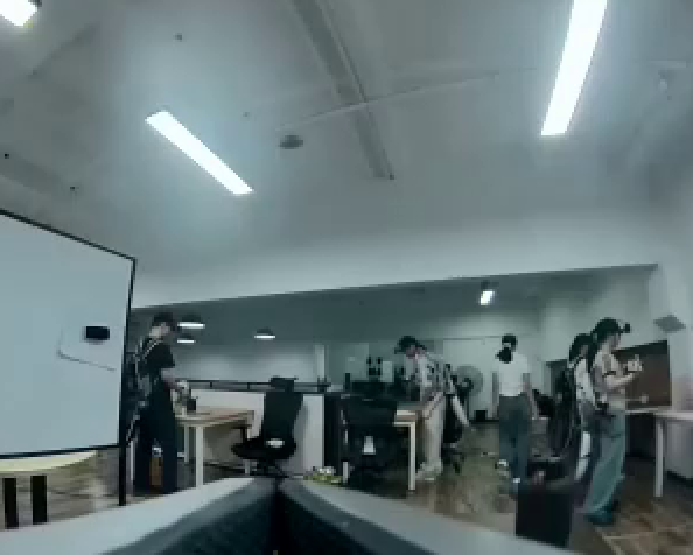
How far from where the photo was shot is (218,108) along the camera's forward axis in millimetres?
3028

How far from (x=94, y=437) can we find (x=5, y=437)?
37.8 centimetres

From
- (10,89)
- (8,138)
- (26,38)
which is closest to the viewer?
(26,38)

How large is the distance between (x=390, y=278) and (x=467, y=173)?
142.8 cm

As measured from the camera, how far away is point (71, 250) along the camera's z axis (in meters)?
1.161

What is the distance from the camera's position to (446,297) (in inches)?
232.07

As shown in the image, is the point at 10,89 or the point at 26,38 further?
the point at 10,89

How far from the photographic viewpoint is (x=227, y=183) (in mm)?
2912

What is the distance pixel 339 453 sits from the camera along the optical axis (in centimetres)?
345.7

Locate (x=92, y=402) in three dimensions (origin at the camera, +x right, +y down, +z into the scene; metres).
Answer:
(-1.032, 0.507, 1.150)

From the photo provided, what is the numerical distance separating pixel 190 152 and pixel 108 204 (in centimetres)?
318.5

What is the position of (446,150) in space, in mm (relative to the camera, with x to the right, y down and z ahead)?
(1067, -1329, 3652)

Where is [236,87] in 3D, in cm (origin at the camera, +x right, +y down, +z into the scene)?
(-90.0, -168.4, 280.6)

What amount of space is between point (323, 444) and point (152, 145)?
374.6cm

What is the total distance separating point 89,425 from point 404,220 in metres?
3.427

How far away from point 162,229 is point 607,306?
21.220 feet

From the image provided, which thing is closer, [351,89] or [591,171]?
[351,89]

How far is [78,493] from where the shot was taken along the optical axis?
2.231m

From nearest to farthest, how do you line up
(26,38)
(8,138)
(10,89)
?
(26,38) → (10,89) → (8,138)

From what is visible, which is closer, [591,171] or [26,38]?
[26,38]

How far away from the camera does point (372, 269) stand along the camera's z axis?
379.6 cm

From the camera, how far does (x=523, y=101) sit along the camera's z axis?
2.894 meters

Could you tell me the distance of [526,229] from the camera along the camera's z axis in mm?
3468
